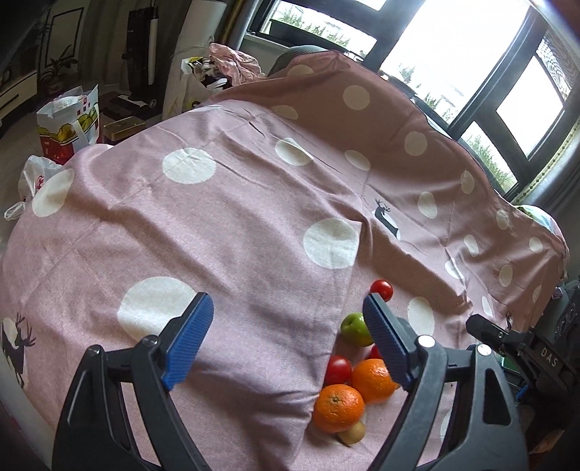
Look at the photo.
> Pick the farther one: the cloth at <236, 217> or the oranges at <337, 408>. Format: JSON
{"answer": "cloth"}
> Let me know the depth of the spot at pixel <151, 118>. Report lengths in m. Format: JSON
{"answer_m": 0.856}
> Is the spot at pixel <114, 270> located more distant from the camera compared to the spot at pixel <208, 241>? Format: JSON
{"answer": false}
